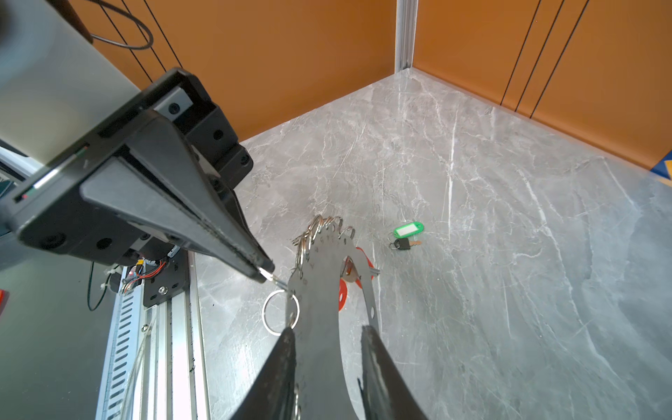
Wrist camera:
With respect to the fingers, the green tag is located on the right.
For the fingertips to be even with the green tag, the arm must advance 0.257 m.
